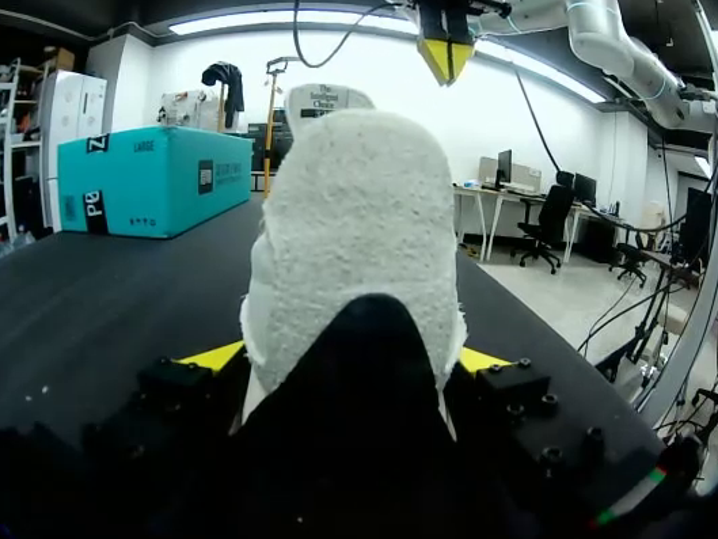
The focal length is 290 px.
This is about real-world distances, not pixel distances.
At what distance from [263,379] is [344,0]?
342.8 centimetres

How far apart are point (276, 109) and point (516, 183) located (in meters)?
2.889

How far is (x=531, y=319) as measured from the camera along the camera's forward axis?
0.219 metres

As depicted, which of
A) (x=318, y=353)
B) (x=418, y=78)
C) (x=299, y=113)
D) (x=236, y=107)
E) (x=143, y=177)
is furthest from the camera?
(x=418, y=78)

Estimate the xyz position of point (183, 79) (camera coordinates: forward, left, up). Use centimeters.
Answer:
(238.8, 209.4, 225.8)

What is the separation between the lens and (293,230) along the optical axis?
71 mm

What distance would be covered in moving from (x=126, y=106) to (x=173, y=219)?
11.539ft

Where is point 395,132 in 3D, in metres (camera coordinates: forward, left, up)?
(0.068, -0.010, 0.035)

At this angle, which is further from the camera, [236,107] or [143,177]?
[236,107]

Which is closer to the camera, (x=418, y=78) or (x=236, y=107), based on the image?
(x=236, y=107)

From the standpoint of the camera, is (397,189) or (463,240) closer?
(397,189)

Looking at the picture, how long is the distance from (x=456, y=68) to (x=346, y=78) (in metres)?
3.125

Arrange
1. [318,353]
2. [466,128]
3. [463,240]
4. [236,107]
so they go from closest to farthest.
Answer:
[318,353], [236,107], [466,128], [463,240]

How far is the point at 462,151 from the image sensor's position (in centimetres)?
302.5

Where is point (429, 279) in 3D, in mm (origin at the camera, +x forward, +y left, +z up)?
(75, -19, -3)

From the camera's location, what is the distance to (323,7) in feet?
6.564

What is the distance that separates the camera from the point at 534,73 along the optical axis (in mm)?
2568

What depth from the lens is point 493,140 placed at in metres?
2.996

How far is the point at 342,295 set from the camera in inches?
2.81

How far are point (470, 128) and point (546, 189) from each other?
1462 millimetres

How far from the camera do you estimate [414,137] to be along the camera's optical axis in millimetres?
69

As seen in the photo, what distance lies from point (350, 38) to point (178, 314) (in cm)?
348.2

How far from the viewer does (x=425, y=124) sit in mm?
2890
